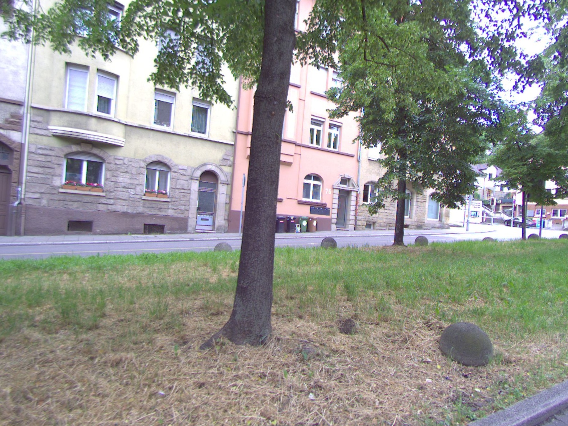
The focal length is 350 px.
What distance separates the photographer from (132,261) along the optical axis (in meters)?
6.77

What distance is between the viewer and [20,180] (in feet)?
47.5

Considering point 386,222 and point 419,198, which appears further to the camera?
point 419,198

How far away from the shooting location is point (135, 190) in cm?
1659

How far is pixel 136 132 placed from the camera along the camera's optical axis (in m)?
16.6

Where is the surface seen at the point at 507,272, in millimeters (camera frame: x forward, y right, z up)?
(6689, 4324, -1111)

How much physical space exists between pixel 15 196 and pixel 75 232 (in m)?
2.58

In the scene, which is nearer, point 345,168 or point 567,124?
point 567,124

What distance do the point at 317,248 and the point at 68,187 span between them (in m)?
11.9

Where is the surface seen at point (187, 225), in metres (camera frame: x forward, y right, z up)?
(17.82, -4.88, -0.64)

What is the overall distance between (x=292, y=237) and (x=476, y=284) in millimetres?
10909

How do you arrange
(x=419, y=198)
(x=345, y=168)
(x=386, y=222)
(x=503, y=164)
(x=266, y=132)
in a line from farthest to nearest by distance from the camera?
1. (x=419, y=198)
2. (x=386, y=222)
3. (x=345, y=168)
4. (x=503, y=164)
5. (x=266, y=132)

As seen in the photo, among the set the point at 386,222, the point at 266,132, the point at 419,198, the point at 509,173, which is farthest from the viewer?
the point at 419,198

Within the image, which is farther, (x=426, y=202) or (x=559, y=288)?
(x=426, y=202)

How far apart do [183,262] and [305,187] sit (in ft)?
63.0

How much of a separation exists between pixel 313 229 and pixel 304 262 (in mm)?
13191

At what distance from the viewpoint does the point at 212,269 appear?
20.5ft

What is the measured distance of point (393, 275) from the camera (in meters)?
6.23

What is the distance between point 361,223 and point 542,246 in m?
12.6

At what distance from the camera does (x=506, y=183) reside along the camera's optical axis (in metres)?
14.7

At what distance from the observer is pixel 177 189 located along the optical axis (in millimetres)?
17544

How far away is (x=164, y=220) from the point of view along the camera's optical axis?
17167 millimetres

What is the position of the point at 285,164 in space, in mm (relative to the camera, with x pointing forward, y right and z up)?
(20608, 78, 2713)
